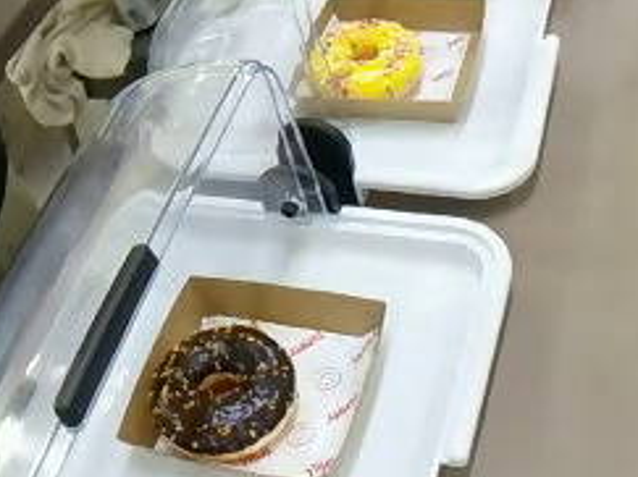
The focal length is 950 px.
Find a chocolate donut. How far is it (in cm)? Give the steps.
Pixel: (224, 391)
Endpoints: (153, 393), (295, 393)
Span in pixels = 295 − 153 = 142 px
Physical span ≈ 9.0 cm
Distance from the camera = focal length × physical span ÷ span in pixels = 950 × 9.0 ÷ 142 = 60.2 cm
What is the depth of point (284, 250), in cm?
66.1
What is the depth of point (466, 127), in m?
0.706
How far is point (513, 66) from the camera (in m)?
0.735
